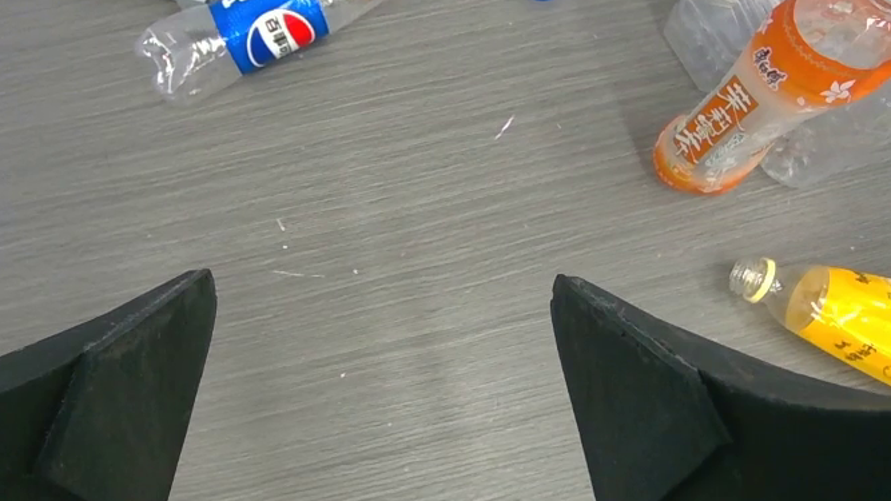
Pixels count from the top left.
Prompt: The pepsi bottle at column 215, row 42 right of the gripper?
A. No
B. Yes
Response: A. No

Prompt: remaining gripper advance to the pepsi bottle at column 215, row 42?
A. 68 mm
B. 111 mm
C. 180 mm
D. 292 mm
Response: D. 292 mm

Prompt: Should the end effector go left or right so it's aligned with the yellow bottle at column 880, row 322?
A. left
B. right
Response: B. right

Prompt: How far from the camera would you say the yellow bottle at column 880, row 322 is?
A. 181 mm
B. 343 mm
Response: B. 343 mm

